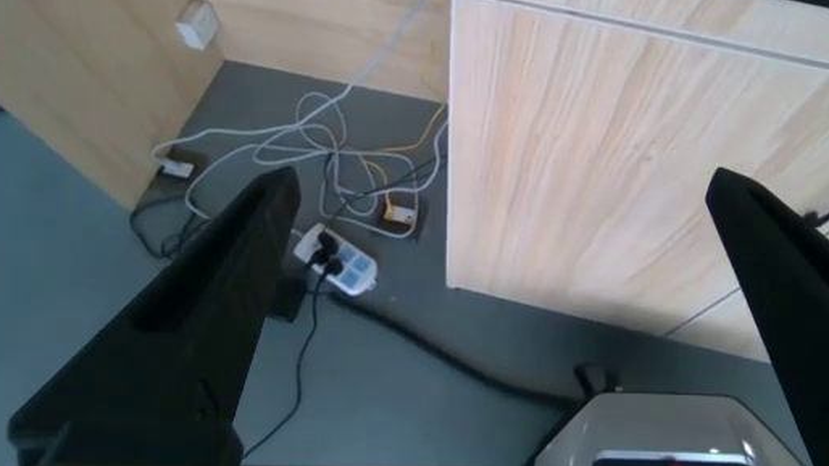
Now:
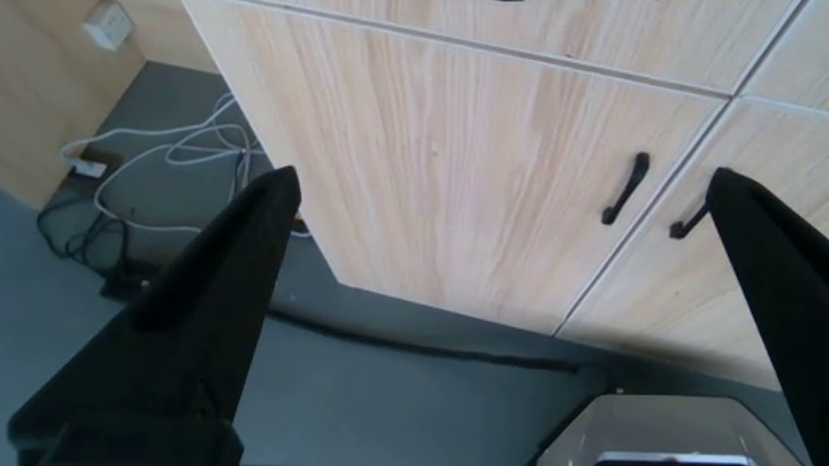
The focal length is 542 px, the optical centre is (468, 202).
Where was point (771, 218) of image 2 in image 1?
on the gripper
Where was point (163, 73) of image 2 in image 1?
[242, 73]
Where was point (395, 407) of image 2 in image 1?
[507, 408]
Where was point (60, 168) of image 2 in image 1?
[150, 167]
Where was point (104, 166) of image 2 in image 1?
[191, 166]
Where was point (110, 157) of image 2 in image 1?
[197, 157]
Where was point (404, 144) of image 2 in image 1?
[617, 148]
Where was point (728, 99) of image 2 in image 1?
out of view
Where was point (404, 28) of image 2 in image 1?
[696, 35]
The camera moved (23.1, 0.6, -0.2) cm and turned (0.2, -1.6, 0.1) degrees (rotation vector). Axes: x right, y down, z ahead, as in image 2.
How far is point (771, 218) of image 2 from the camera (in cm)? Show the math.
Same point in image 1: it moves with the camera, so can't triangulate
Estimated depth ≈ 10.6 cm
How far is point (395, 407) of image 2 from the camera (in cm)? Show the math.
Same point in image 1: (507, 408)
Lens distortion: small
Without the rotation = (507, 408) rotated by (-0.2, 1.6, -0.1) degrees = (523, 411)
Parallax in x = 523 - 395 = 128 px
Pixels from centre = 523 - 468 = 55 px
Depth = (focal length × move right - pixels from centre × move ahead) / parallax = (542 × 23.1 - 55 × (-0.2)) / 128 = (12520.2 - (-11)) / 128 = 12531.2 / 128 = 97.9 cm
